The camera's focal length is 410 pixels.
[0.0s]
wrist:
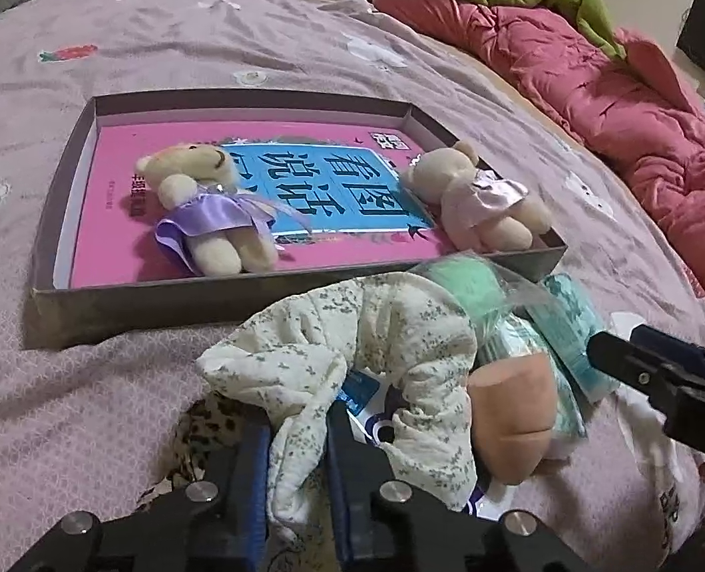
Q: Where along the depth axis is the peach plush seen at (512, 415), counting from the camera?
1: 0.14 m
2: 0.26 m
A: 1
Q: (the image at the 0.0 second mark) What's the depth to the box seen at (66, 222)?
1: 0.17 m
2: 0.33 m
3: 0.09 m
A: 1
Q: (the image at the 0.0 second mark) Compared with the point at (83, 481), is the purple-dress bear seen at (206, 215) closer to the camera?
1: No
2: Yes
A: 1
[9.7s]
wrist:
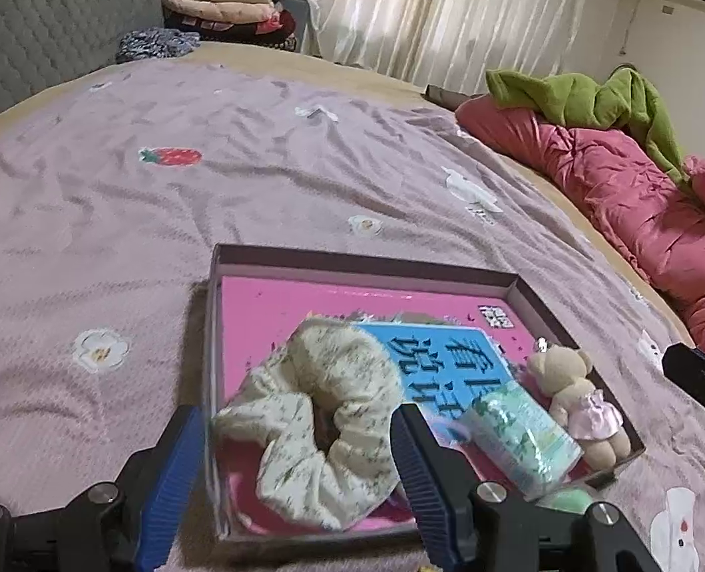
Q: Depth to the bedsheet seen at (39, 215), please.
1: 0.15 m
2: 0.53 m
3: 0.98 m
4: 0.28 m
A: 4
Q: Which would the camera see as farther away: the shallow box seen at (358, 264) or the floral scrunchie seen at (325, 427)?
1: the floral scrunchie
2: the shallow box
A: 2
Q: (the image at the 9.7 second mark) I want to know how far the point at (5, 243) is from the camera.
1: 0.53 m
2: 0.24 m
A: 2
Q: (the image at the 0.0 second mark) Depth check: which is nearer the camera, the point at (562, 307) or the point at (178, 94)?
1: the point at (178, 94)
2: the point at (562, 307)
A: 2
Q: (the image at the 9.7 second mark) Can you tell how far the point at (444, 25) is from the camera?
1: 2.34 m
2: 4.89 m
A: 1
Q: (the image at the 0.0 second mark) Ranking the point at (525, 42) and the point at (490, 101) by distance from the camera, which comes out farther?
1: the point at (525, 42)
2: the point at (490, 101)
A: 1
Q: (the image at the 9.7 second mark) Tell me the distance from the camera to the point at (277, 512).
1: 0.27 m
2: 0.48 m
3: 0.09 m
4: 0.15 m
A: 4
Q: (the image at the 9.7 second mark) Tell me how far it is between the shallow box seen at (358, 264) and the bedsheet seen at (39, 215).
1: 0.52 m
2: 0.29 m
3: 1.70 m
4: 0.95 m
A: 2
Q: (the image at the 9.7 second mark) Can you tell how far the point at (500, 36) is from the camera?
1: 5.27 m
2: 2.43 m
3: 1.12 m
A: 2
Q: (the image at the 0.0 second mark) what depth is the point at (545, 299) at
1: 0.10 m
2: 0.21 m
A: 2
